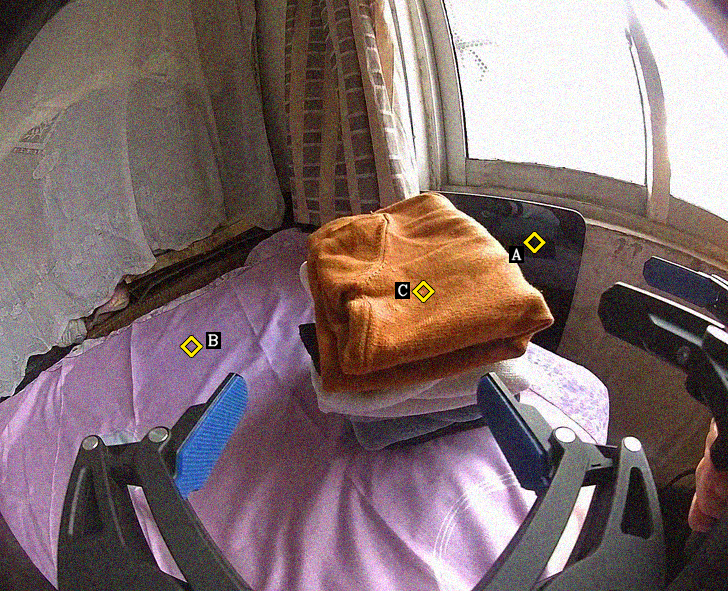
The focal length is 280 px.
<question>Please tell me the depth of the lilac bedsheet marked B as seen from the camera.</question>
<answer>42.9 cm.</answer>
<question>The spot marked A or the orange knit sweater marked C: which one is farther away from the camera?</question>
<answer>The spot marked A.</answer>
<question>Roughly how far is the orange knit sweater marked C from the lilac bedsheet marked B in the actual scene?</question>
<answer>43.6 cm.</answer>
